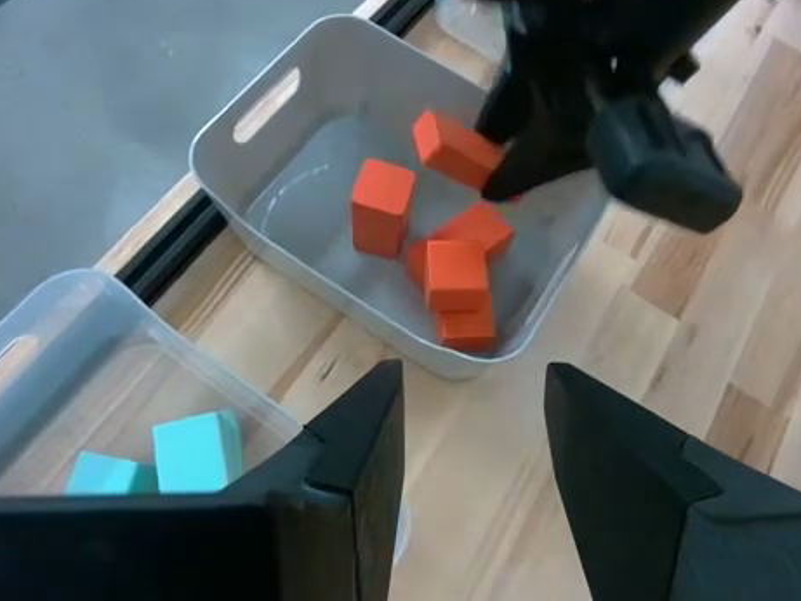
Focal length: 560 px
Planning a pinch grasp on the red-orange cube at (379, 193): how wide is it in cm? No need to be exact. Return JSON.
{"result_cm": 3}

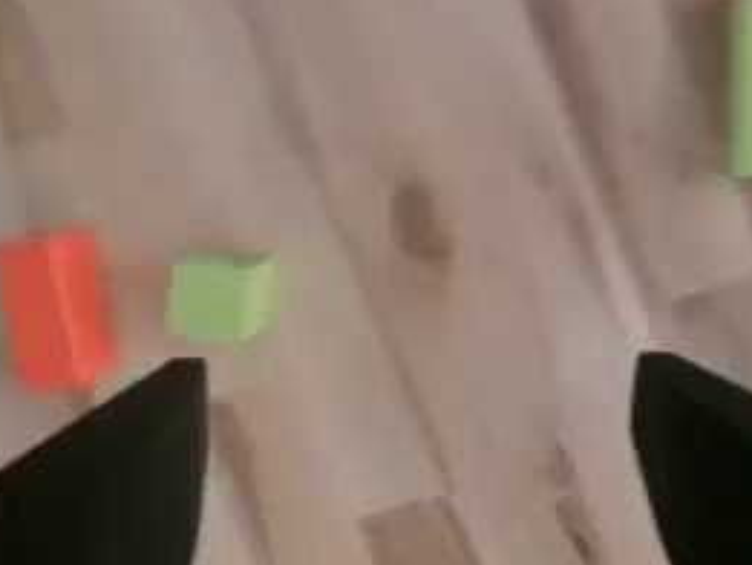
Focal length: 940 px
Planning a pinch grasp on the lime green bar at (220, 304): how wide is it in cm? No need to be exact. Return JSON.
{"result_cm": 4}

